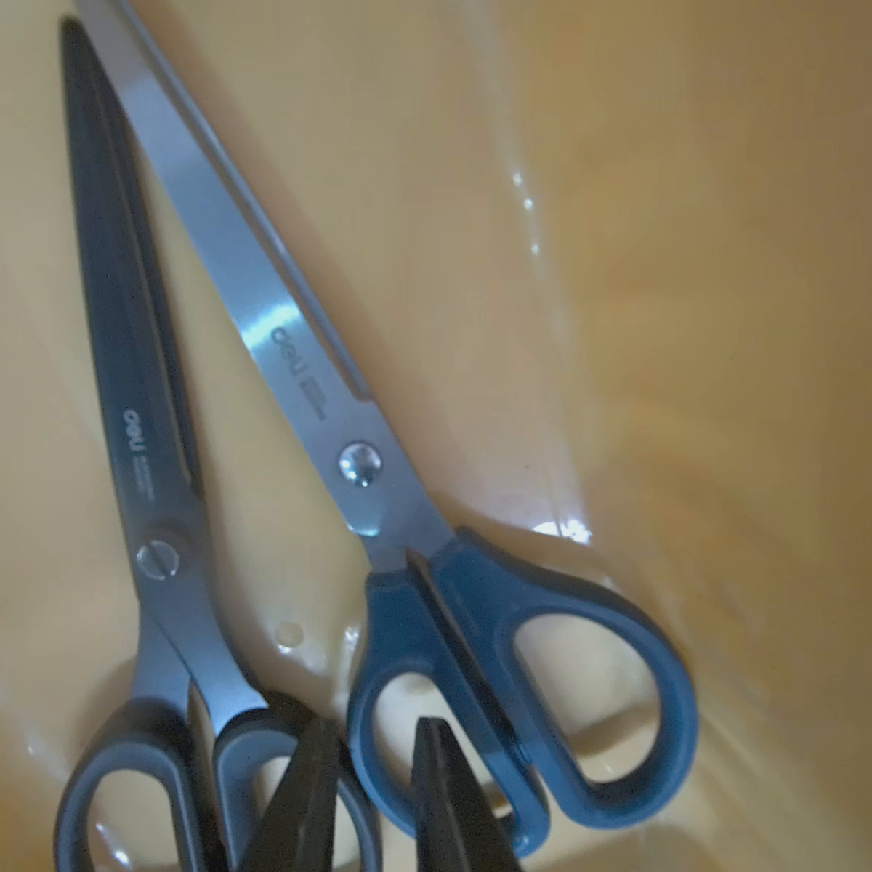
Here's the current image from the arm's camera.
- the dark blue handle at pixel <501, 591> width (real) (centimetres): 3.3
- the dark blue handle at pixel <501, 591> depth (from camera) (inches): 3.6
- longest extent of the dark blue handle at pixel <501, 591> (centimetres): 5.6
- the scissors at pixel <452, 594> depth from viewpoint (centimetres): 9.4
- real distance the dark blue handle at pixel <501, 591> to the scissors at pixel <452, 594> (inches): 0.4
